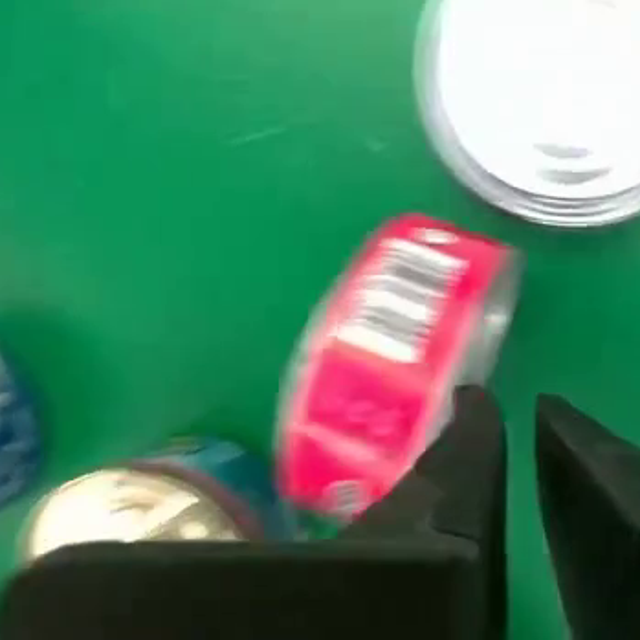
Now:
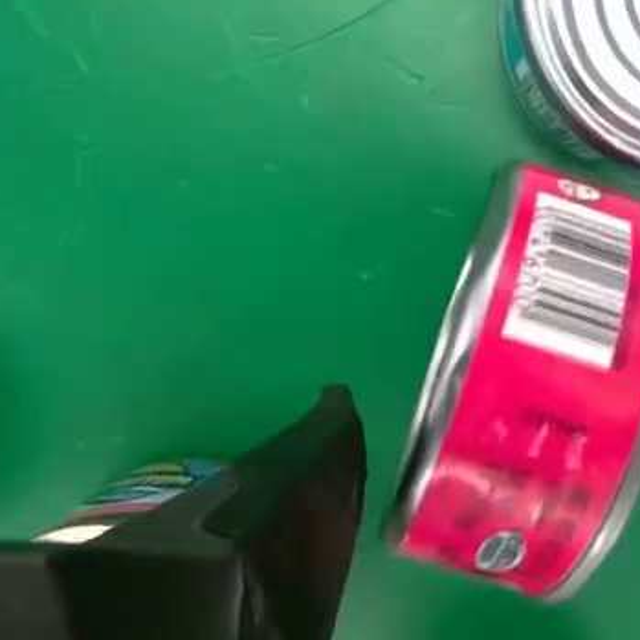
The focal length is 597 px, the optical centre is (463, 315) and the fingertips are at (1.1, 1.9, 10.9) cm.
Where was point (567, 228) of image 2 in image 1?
[403, 264]
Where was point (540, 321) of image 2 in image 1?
[364, 329]
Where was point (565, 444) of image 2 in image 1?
[383, 416]
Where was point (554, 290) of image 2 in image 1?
[381, 307]
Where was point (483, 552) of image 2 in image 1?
[335, 494]
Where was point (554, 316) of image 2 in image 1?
[374, 325]
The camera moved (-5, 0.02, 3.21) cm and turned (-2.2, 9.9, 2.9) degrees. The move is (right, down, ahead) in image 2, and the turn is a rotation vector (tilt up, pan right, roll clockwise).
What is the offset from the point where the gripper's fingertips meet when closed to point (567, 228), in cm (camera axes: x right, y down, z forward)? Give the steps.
Match in image 1: (403, 264)
Lens distortion: small
Without the rotation = (403, 264) rotated by (2.2, -9.9, -2.9) degrees = (292, 245)
Disparity in x = 292 - 567 = -275 px
Pixels from centre = 292 - 463 = -171 px
Depth = (focal length * move right - pixels from centre * move ahead) / disparity = (597 * (-5) - (-171) * 3.21) / (-275) = (-2985 - (-548.91)) / (-275) = -2436.09 / (-275) = 8.9 cm
Right of the camera = (x - centre x) * depth / focal length = (567 - 463) * 8.9 / 597 = 1.6 cm
Down from the camera = (y - centre y) * depth / focal length = (228 - 315) * 8.9 / 597 = -1.3 cm
Offset = (right, down, depth) - fingertips = (1.6, -1.3, 8.9) - (1.1, 1.9, 10.9) = (0.5, -3.2, -2.0) cm
Between the fingers? no
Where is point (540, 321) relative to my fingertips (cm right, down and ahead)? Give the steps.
Match in image 1: (364, 329)
Lens distortion: small
Without the rotation = (364, 329) rotated by (2.2, -9.9, -2.9) degrees = (254, 314)
Disparity in x = 254 - 540 = -286 px
Pixels from centre = 254 - 463 = -209 px
Depth = (focal length * move right - pixels from centre * move ahead) / disparity = (597 * (-5) - (-209) * 3.21) / (-286) = (-2985 - (-670.89)) / (-286) = -2314.11 / (-286) = 8.1 cm
Right of the camera = (x - centre x) * depth / focal length = (540 - 463) * 8.1 / 597 = 1.0 cm
Down from the camera = (y - centre y) * depth / focal length = (321 - 315) * 8.1 / 597 = 0.1 cm
Offset = (right, down, depth) - fingertips = (1.0, 0.1, 8.1) - (1.1, 1.9, 10.9) = (-0.1, -1.8, -2.8) cm
Between the fingers? no
